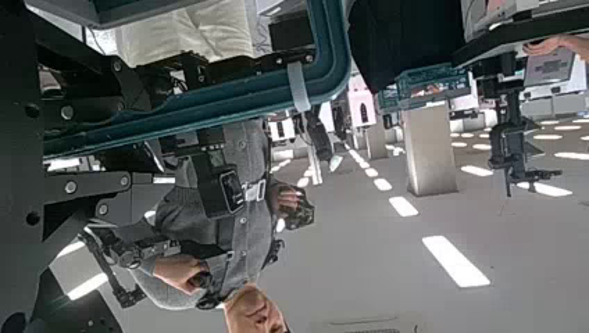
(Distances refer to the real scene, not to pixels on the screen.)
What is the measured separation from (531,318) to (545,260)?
1003 mm

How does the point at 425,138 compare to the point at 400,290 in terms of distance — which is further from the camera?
the point at 425,138

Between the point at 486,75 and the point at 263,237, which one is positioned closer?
the point at 263,237

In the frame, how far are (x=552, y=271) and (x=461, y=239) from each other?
107.6 centimetres

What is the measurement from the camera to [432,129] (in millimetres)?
6226

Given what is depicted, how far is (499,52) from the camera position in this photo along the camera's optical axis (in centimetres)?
165.3

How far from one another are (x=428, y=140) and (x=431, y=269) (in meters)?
3.564

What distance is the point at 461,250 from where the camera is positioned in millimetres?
3640

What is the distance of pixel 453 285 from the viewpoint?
3.040 meters

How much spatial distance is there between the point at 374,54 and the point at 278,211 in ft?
6.778

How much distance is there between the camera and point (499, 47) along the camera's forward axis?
1.546 meters

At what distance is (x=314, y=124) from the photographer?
2749mm

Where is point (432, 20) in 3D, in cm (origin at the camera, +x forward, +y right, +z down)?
(208.9, 95.1, -105.2)

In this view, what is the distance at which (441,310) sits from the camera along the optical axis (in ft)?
8.950

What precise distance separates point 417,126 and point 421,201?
5.438ft

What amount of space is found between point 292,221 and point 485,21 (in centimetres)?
171.3

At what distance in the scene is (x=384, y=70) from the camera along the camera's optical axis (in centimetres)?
258.4

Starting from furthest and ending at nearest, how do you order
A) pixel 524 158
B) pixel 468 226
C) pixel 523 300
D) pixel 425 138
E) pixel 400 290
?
pixel 425 138 → pixel 468 226 → pixel 400 290 → pixel 523 300 → pixel 524 158

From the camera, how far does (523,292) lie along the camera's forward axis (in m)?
2.706

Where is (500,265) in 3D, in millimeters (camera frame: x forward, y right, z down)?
(3159, 2160, 1014)

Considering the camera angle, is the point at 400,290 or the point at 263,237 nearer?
the point at 263,237

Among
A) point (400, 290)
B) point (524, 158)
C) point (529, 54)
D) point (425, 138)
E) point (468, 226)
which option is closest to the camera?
point (529, 54)

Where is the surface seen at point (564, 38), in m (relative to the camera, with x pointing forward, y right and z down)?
(1.406, 1.257, -0.621)
